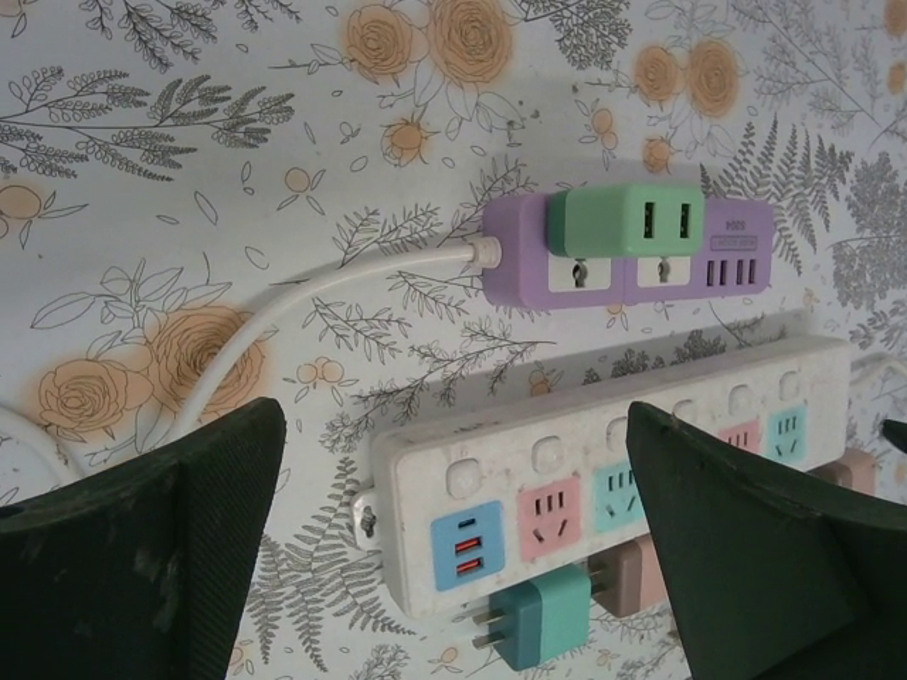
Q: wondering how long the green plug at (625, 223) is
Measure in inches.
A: 2.3 inches
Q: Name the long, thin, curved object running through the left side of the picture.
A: A white power cable
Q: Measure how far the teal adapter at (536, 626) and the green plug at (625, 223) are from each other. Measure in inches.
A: 7.6 inches
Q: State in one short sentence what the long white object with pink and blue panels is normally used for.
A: It is used to power or charge several electrical devices from one outlet.
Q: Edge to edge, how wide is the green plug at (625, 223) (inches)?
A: 1.0 inches
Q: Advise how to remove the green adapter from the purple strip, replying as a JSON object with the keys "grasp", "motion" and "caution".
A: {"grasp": "grip the green body firmly on opposite sides", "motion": "hold the purple strip steady and pull the adapter straight out of its socket", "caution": "do not twist it or touch the metal prongs"}
